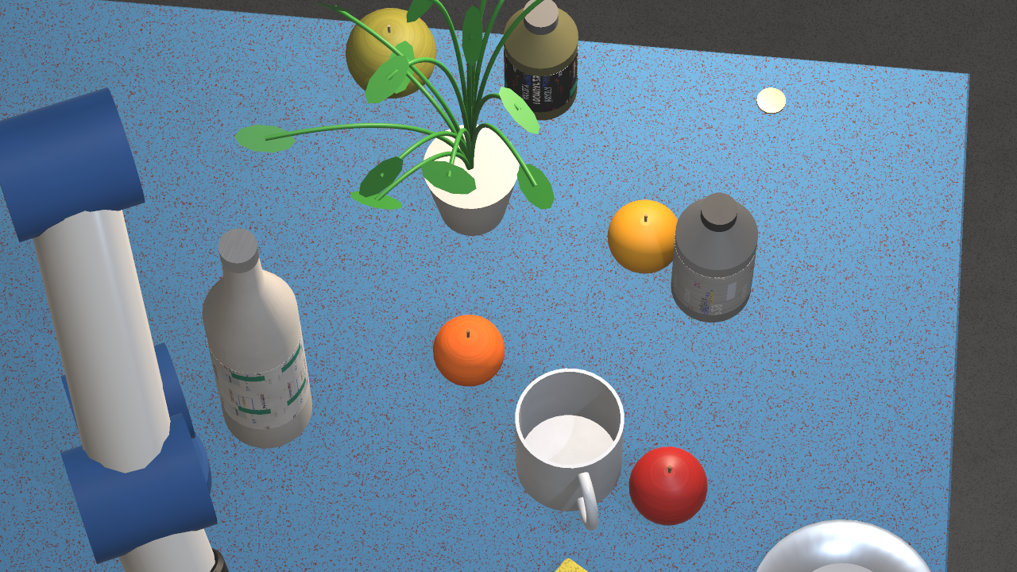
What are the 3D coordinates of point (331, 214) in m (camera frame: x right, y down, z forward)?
(-0.154, -0.063, 2.793)

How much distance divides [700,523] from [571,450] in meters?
0.12

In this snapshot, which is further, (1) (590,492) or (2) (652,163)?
(2) (652,163)

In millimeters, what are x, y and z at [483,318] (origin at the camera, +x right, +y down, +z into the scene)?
(-21, 27, 2701)

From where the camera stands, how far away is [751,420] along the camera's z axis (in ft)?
8.87

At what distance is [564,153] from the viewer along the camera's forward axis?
9.246 ft

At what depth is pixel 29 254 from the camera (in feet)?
9.12

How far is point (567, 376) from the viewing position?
103.58 inches

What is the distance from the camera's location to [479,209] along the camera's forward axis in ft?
8.90

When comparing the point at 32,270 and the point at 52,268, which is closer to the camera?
the point at 52,268

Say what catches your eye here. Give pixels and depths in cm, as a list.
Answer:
- coin (771,100): 283.8 cm
- mug (570,441): 269.1 cm

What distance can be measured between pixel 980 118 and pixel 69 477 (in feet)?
6.38

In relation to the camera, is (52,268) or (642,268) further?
(642,268)

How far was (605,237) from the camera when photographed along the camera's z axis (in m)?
2.78

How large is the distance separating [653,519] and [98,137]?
2.446 feet

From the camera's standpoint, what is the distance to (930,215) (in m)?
2.79

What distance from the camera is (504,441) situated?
2696 mm

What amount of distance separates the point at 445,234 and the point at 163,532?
0.69 m
